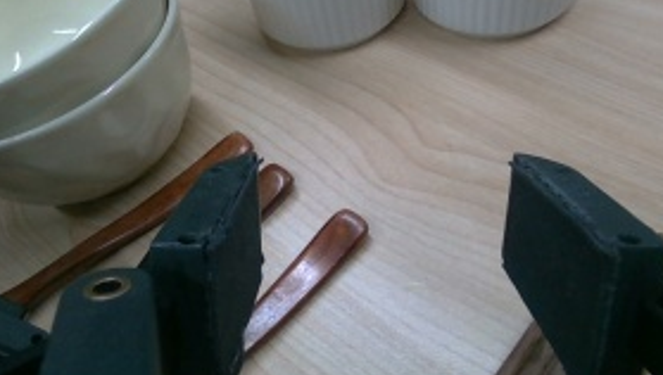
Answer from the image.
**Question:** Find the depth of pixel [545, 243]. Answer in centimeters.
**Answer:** 8.6 cm.

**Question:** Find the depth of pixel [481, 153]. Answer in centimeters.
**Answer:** 21.2 cm.

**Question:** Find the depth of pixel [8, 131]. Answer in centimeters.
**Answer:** 16.6 cm.

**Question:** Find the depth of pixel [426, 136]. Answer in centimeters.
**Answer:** 22.3 cm.

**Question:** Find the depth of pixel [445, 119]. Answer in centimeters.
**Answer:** 22.6 cm.

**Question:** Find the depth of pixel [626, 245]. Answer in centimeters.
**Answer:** 6.8 cm.

